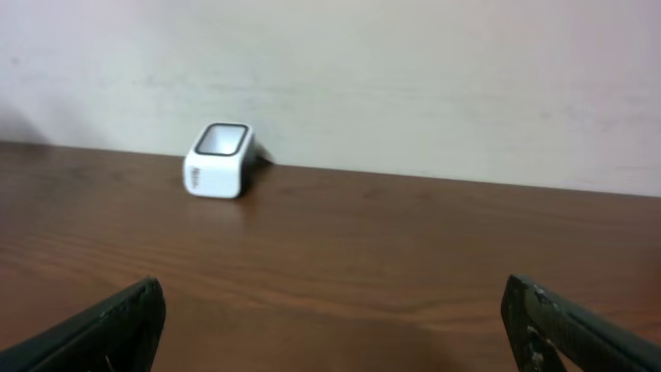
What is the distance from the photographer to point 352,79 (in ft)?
1.867

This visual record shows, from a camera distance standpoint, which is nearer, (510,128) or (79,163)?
(510,128)

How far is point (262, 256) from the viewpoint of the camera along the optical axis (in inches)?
15.82

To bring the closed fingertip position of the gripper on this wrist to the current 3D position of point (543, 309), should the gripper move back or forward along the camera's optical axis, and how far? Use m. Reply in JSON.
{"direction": "back", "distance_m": 0.018}

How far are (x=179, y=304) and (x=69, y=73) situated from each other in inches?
22.17

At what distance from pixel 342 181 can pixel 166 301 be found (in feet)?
1.128

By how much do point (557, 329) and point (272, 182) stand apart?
0.530 meters

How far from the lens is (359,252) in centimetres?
41.7

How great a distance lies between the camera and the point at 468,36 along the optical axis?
51.9 cm

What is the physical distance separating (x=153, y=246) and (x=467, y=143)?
1.695 feet

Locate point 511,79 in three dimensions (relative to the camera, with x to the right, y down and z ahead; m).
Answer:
(0.297, -0.170, 0.536)

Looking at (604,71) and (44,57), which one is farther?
(44,57)

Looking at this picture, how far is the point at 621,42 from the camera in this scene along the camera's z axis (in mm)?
496

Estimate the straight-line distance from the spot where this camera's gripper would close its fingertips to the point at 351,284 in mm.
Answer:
282

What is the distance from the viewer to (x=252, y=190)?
1.809 ft

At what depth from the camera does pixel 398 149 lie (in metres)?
0.611

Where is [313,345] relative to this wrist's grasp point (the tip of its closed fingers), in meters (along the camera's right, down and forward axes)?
(-0.012, 0.108, 0.201)

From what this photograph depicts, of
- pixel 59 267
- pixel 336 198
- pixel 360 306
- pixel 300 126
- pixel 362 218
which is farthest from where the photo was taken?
pixel 300 126

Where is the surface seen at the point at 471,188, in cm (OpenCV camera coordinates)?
(25.3, 0.7, 58.7)

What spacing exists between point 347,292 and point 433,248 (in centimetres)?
14.0

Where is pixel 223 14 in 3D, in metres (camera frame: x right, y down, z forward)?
(-0.172, -0.281, 0.552)

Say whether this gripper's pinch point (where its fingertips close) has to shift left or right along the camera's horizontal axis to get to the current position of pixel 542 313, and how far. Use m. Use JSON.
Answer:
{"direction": "right", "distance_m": 0.050}

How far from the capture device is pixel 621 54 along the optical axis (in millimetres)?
502

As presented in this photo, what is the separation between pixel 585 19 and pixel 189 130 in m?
0.681

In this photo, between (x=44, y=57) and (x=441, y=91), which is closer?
(x=441, y=91)

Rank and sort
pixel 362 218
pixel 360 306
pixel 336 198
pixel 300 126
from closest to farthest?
pixel 360 306 < pixel 362 218 < pixel 336 198 < pixel 300 126

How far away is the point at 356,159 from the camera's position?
630 mm
